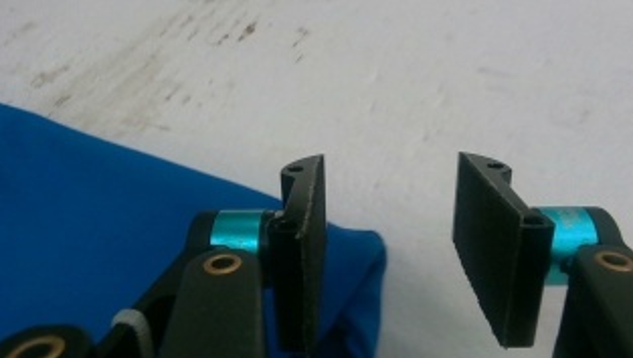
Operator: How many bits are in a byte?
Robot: Eight bits
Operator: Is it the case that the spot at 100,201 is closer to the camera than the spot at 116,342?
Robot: no
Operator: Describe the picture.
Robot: Two black gripper fingers with shiny teal parts are held open over a pale, marked surface, with blue fabric on the left.
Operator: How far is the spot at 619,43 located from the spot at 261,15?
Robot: 6.9 in
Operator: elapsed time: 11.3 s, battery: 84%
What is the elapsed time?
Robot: 11.3 s
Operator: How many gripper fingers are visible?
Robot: Two
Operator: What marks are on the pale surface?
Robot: It has brownish smudges and dark specks, mostly toward the upper left.
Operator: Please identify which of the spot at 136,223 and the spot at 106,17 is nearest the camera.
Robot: the spot at 136,223
